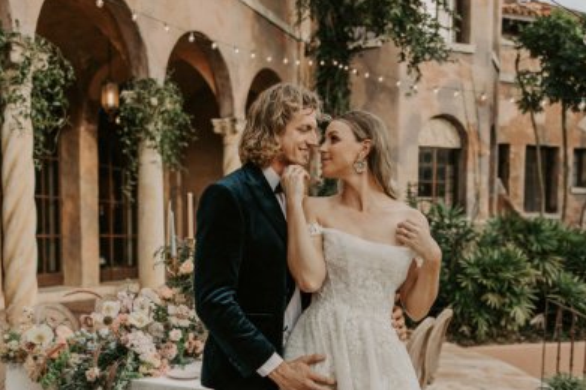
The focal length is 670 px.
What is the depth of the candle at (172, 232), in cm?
391.4
